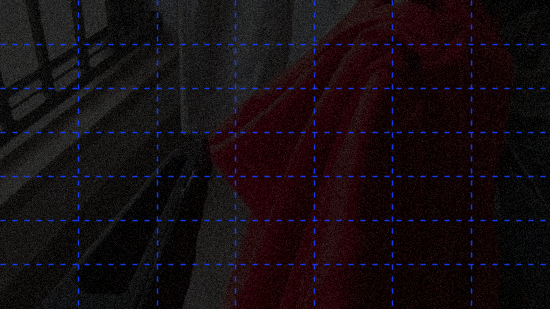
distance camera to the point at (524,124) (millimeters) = 1404
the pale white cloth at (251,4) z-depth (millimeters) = 809
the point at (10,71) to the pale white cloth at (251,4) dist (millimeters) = 565
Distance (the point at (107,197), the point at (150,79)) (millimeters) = 335
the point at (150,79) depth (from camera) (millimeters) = 1355
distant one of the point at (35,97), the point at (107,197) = point at (107,197)
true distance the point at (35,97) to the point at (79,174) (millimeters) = 191
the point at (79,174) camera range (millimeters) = 1150
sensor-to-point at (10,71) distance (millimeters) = 1053
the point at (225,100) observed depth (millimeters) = 938
